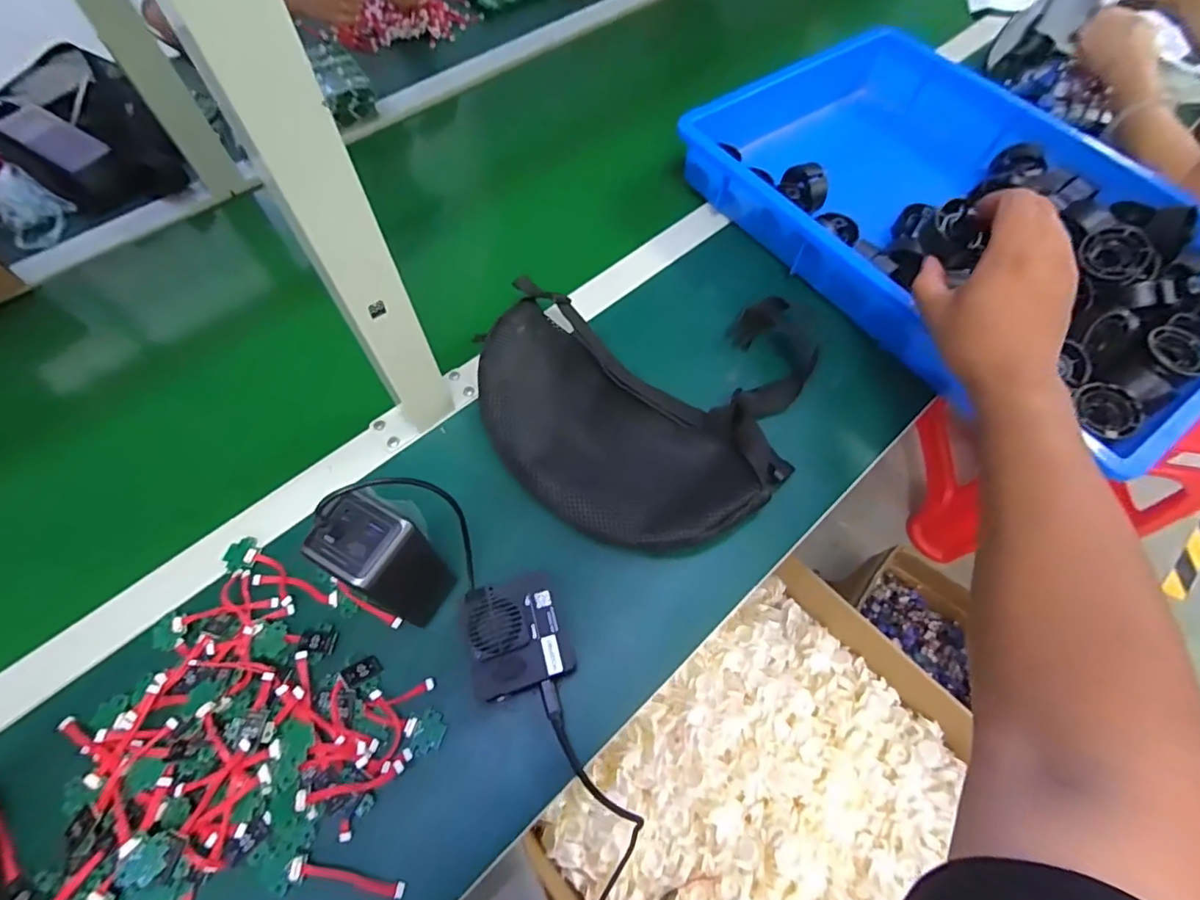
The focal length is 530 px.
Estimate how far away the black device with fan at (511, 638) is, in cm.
39.3
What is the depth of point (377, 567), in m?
0.343
